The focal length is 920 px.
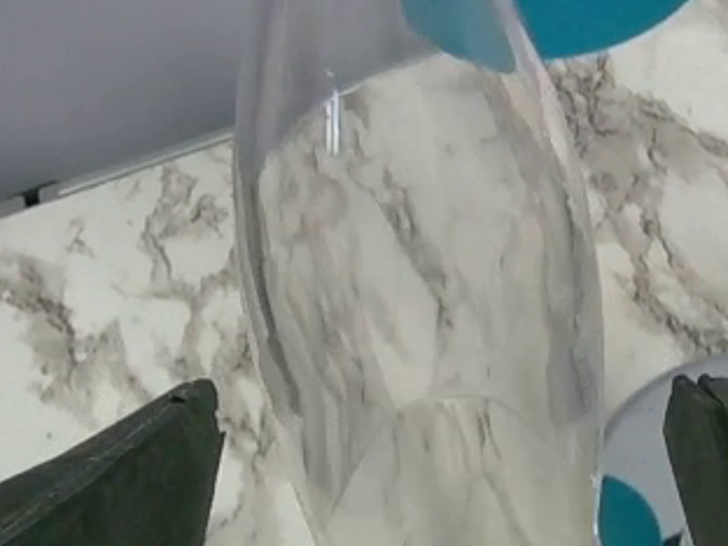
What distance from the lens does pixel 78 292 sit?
44.9cm

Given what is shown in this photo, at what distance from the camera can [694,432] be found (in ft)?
0.463

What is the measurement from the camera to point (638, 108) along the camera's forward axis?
0.471 meters

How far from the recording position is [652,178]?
1.410ft

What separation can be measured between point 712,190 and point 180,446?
345 mm

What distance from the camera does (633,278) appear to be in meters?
0.388

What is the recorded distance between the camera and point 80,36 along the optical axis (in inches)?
20.24

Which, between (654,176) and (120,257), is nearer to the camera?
(654,176)

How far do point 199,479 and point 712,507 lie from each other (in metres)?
0.078

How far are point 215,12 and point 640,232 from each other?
272 mm

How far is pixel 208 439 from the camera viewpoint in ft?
0.494

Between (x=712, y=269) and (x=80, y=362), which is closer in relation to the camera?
(x=712, y=269)

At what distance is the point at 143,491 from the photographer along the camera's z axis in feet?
0.404

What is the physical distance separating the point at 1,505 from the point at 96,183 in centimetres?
44.4

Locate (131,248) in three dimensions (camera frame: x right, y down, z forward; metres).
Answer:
(-0.112, -0.012, 0.466)

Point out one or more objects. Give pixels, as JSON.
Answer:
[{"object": "clear wine glass", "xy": [423, 348]}]

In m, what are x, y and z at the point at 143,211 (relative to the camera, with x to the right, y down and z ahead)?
(-0.110, -0.031, 0.484)

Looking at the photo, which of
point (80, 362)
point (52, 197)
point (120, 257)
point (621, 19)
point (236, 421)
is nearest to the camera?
point (621, 19)
